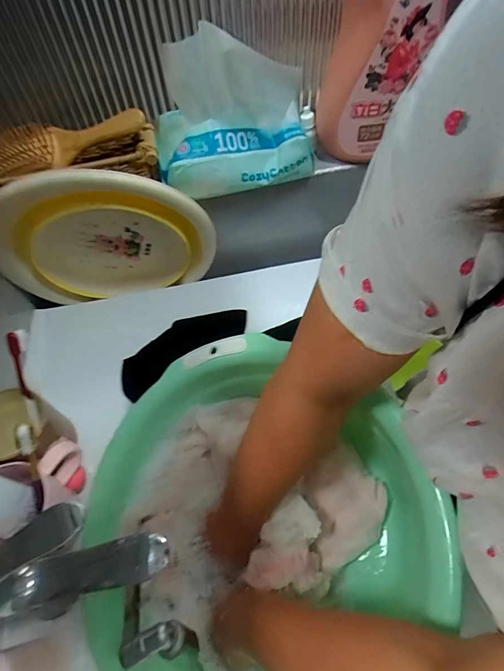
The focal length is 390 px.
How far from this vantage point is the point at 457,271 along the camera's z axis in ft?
0.674

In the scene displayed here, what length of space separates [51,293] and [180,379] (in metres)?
0.279

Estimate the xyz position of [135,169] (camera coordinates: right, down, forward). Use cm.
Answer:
(-14.6, -20.8, 48.3)

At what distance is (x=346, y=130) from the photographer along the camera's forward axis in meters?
0.500

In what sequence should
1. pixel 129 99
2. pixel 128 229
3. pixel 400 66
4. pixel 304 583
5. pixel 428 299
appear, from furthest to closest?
pixel 129 99
pixel 128 229
pixel 400 66
pixel 304 583
pixel 428 299

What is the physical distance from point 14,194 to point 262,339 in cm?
30.6

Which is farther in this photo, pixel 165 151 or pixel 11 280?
pixel 11 280

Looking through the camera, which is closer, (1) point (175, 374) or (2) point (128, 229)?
(1) point (175, 374)

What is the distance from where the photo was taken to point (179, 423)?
47.5 cm

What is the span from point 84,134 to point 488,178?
1.535 ft

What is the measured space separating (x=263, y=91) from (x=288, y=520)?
49.3 cm

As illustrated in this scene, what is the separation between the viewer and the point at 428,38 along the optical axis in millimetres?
429

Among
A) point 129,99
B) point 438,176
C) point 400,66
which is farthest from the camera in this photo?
point 129,99

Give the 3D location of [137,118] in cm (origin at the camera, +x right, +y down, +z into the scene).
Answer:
(-14.3, -26.9, 47.9)

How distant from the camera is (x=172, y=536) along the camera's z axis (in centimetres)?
43.2

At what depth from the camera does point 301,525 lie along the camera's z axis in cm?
39.4

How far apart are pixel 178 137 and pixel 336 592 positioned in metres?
0.567

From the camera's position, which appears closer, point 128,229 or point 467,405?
point 467,405

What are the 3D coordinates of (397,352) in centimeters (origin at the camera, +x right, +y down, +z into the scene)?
(9.7, 1.1, 26.3)

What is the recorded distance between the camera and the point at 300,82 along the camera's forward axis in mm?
478

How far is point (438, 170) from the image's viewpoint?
182mm

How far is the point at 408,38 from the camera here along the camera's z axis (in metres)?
0.424

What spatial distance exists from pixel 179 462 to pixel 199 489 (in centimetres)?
4.0
